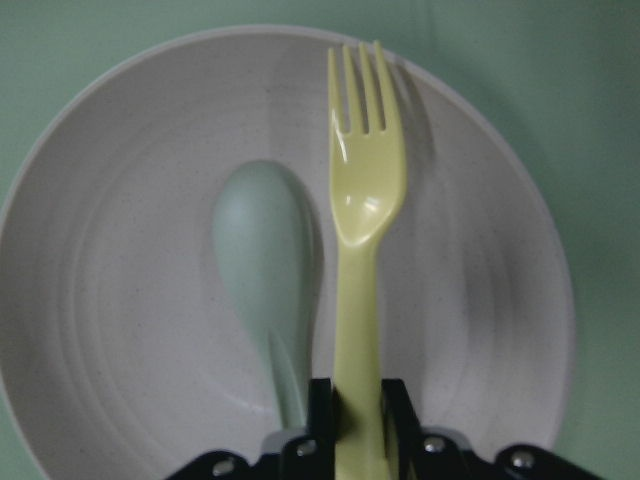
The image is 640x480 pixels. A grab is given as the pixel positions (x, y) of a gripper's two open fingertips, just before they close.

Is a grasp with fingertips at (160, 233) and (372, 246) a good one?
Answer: Yes

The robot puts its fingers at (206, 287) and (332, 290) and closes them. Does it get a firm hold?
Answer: Yes

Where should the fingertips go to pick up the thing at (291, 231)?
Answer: [[170, 276], [368, 284]]

